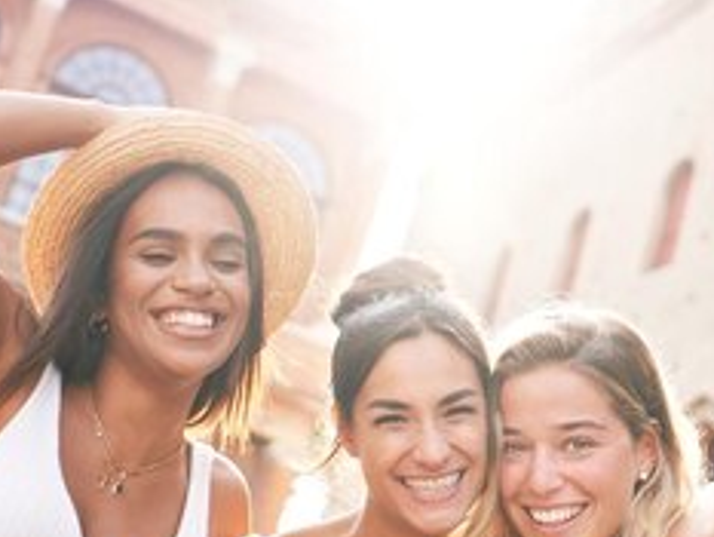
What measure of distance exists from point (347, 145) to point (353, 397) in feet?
72.6

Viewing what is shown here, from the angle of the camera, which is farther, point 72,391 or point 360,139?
point 360,139

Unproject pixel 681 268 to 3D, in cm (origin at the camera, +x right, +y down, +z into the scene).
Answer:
(461, 0, 1827)

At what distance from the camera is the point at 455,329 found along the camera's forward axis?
2.33 metres

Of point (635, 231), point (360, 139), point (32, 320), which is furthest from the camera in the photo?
point (360, 139)

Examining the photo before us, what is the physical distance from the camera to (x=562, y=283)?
2199cm

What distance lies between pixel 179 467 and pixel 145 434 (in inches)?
3.8

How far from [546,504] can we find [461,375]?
0.92 ft

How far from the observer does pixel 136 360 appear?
7.37ft

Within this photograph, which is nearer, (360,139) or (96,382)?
(96,382)

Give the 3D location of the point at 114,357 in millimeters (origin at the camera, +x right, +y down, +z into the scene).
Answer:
(-404, 152, 2264)

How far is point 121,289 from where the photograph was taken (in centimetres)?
224

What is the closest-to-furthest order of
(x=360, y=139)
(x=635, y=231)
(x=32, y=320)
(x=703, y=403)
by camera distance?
1. (x=32, y=320)
2. (x=703, y=403)
3. (x=635, y=231)
4. (x=360, y=139)

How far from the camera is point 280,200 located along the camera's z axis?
7.89ft

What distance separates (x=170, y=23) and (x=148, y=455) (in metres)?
21.4

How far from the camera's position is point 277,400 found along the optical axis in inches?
866

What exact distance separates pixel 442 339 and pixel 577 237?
2021 cm

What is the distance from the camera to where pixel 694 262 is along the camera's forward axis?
18000 millimetres

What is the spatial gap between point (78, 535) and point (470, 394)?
2.36 ft

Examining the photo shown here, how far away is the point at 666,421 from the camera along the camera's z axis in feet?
7.61

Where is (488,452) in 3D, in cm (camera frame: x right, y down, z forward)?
(23, 33, 230)

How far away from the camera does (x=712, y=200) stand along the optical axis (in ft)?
59.2
